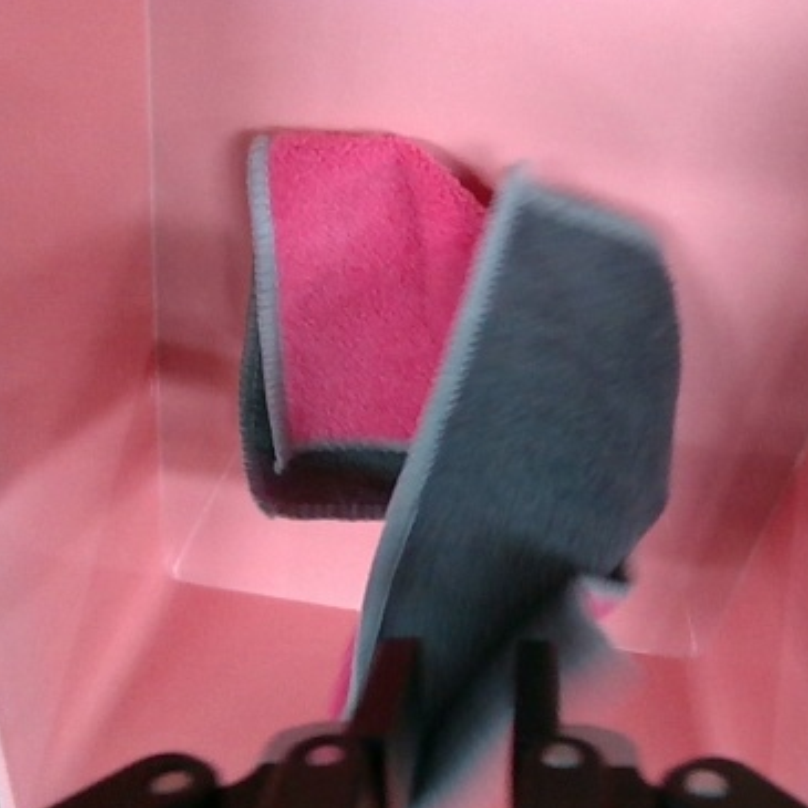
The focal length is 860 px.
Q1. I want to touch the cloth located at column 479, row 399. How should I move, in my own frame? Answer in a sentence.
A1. You'd move 0.001 m right, 0.053 m up and 0.029 m forward.

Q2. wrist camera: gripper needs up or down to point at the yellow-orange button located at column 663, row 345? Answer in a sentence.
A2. There isn't a yellow-orange button in this view.

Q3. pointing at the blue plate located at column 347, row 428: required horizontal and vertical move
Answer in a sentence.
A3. There isn't a blue plate in this view.

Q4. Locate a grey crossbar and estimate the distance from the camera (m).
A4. I can't see the grey crossbar here.

